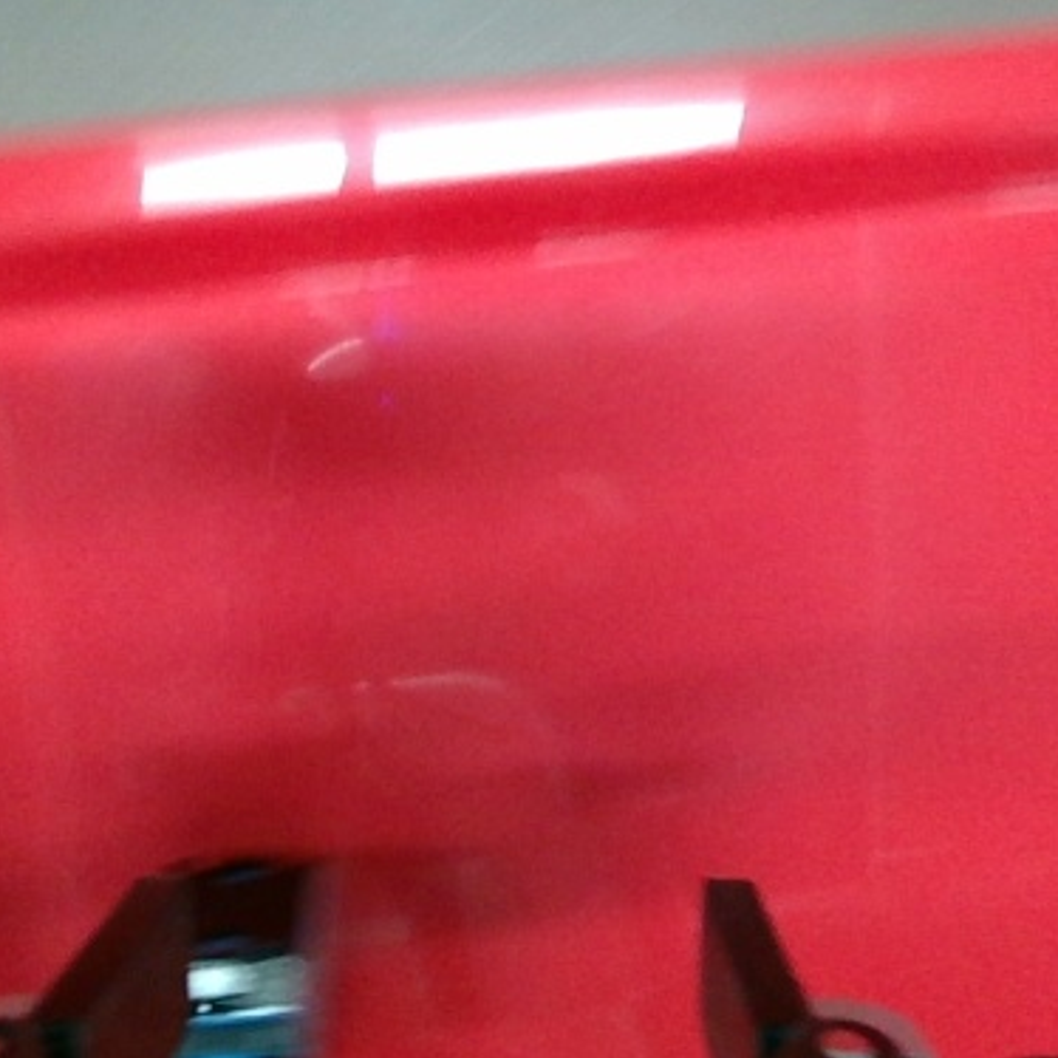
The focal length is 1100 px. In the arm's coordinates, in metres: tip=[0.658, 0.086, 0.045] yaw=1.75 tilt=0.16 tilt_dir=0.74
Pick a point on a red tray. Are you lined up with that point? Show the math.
Red tray: at (841, 482)
Going straight down, the gripper lands at: (439, 772)
Gap right in the image ≈ 0.079 m
Gap up in the image ≈ 0.054 m
Image right, in the arm's axes = (cos(yaw), sin(yaw)) = (cos(1.75), sin(1.75)) = (-0.178, 0.984)
Image up, in the arm's axes = (-sin(yaw), cos(yaw)) = (-0.984, -0.178)
Move = gap right × image right + gap up × image up = 0.079 × (-0.178, 0.984) + 0.054 × (-0.984, -0.178) = (-0.067, 0.068) m
New position = tip + move = (0.658, 0.086) + (-0.067, 0.068) = (0.591, 0.154) m
Length of the move = √((-0.067)² + 0.068²) = 0.095 m
Lined up (within 0.02 m)? 0.095 ≥ 0.02, so no
